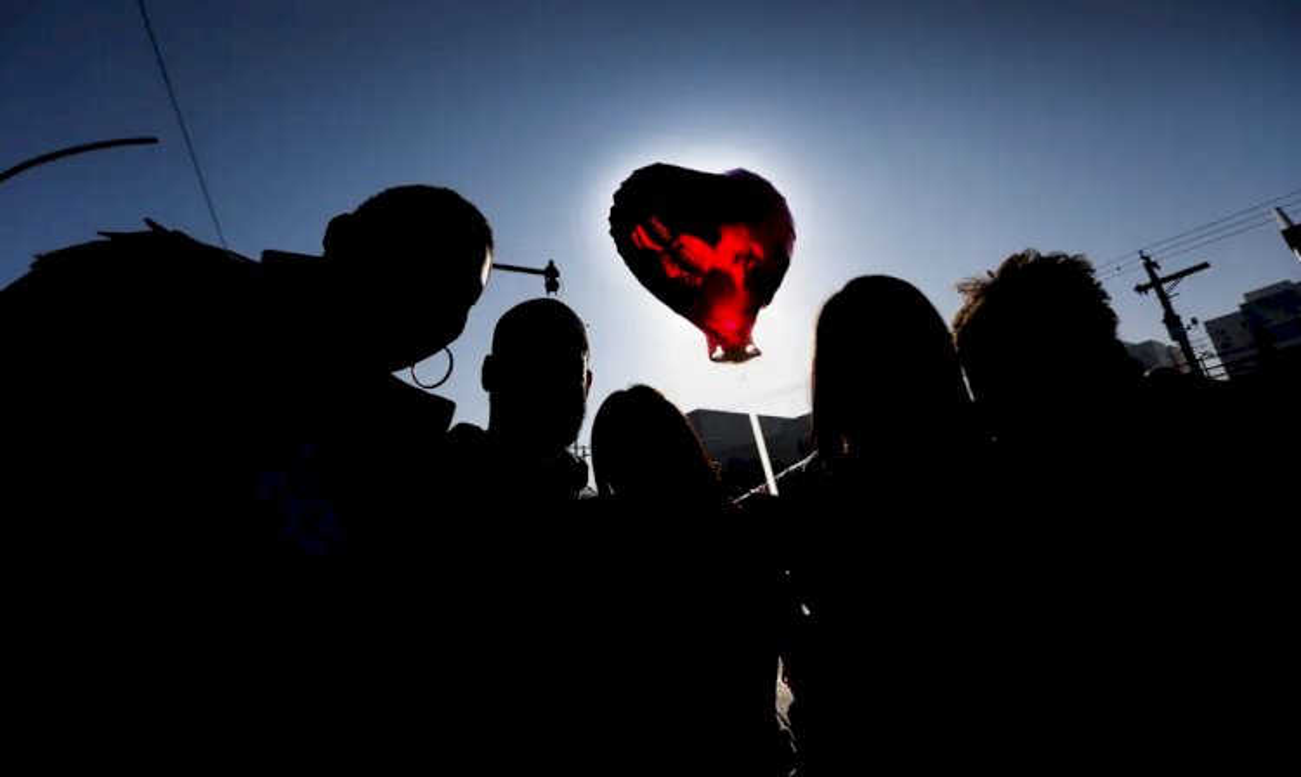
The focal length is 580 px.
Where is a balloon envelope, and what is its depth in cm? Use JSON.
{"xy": [706, 247], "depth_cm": 136.9}
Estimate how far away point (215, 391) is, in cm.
77.8
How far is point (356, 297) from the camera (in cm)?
93.5
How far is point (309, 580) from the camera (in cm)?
75.4
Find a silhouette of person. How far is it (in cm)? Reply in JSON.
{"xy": [1107, 531], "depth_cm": 86.4}
